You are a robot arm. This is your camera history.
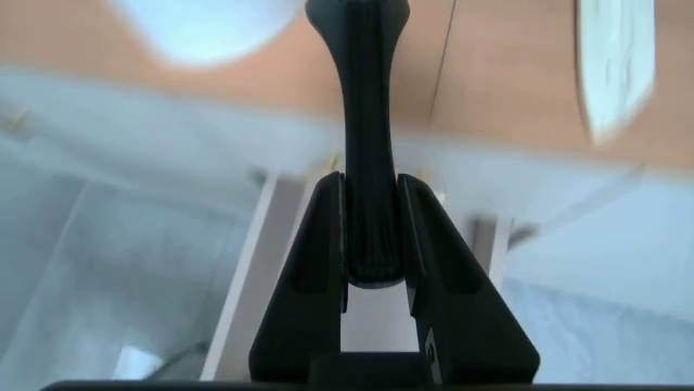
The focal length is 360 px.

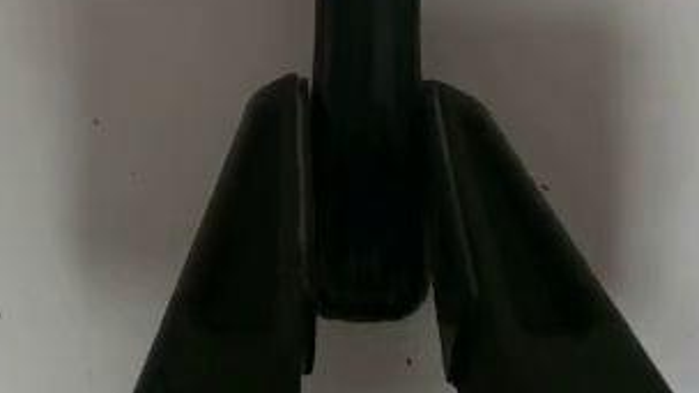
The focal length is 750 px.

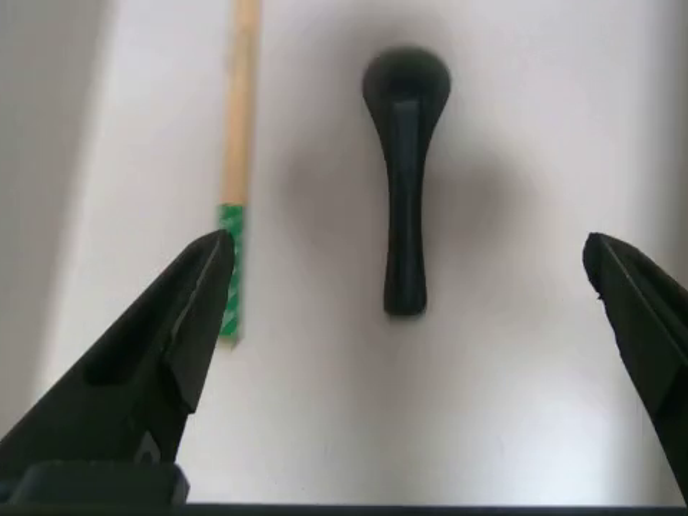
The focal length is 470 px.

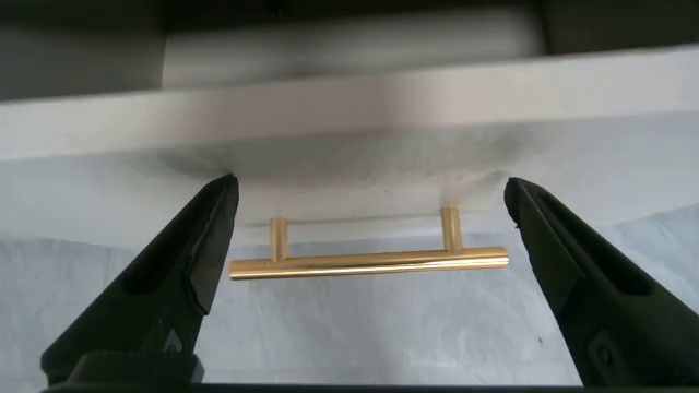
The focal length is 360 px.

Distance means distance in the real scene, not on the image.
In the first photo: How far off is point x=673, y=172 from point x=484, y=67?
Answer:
140 millimeters
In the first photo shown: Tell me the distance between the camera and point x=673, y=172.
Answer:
222 millimeters
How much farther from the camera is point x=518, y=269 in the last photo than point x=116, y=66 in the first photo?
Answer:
283 millimeters
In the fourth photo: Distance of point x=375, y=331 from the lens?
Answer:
607 millimeters
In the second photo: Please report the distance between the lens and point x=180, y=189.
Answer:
144 millimeters
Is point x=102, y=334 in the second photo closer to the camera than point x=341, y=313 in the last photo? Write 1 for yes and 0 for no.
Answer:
1
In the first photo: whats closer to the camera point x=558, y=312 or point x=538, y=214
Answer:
Point x=538, y=214
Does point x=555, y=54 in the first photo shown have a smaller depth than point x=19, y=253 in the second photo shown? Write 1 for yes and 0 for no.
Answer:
0
